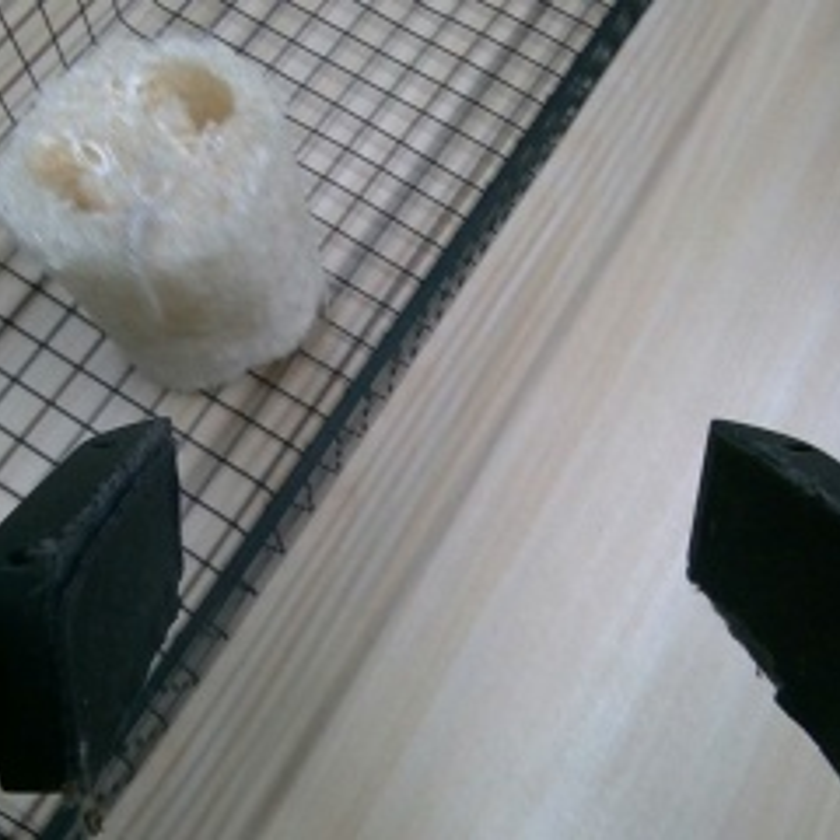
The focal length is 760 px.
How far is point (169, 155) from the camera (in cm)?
14.9
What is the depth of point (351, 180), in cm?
24.4
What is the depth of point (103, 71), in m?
0.161
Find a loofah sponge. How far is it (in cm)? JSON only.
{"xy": [145, 187], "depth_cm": 14.7}
